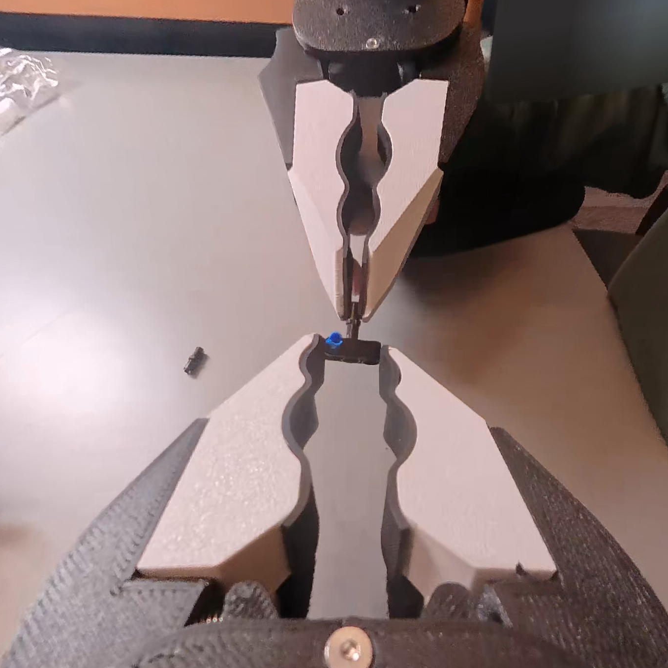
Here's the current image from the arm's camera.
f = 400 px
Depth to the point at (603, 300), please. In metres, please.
0.258
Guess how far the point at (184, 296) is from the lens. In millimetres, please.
259
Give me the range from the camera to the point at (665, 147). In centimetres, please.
28.6
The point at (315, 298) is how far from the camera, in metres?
0.259
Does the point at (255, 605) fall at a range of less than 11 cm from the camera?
Yes
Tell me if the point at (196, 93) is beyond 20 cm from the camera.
Yes
